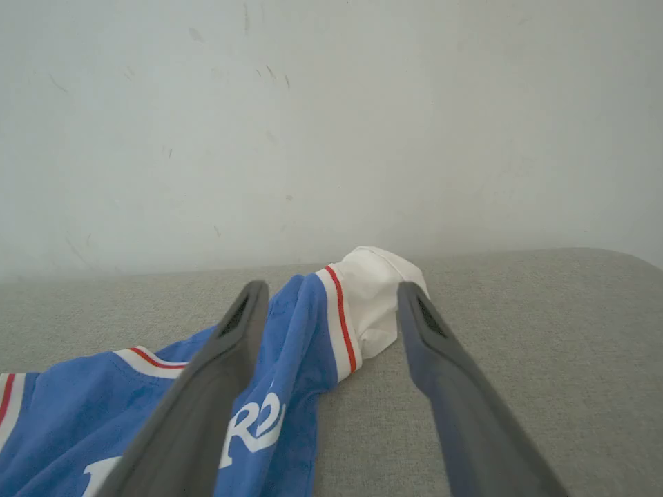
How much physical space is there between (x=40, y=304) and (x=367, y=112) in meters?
0.456

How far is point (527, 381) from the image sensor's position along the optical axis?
240 millimetres

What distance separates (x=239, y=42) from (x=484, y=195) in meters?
0.362

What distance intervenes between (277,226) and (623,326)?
1.375 ft

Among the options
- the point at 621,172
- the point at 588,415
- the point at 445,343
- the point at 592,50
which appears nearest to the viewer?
the point at 445,343

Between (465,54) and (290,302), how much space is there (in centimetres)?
32.9

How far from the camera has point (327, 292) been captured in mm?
257

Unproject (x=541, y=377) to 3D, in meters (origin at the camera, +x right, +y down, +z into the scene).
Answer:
(0.150, 0.093, 0.241)

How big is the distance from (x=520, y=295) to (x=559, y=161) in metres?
0.219

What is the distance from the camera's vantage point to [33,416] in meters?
0.238

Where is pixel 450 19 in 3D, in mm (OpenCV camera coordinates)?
(125, -243, 354)

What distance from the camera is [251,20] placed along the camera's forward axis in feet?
1.211

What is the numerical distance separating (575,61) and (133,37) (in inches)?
19.81

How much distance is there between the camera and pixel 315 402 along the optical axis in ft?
0.779

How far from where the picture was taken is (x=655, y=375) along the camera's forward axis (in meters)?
0.236

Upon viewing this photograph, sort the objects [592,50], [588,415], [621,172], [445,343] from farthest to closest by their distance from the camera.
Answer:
[621,172] → [592,50] → [588,415] → [445,343]

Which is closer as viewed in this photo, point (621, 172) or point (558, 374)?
point (558, 374)

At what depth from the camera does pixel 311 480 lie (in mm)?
196

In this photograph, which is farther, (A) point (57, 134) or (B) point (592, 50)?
(A) point (57, 134)

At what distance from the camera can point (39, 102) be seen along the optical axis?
436mm

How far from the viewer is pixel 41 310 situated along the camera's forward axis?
1.257 ft

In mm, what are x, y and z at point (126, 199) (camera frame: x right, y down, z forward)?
(-311, -74, 510)
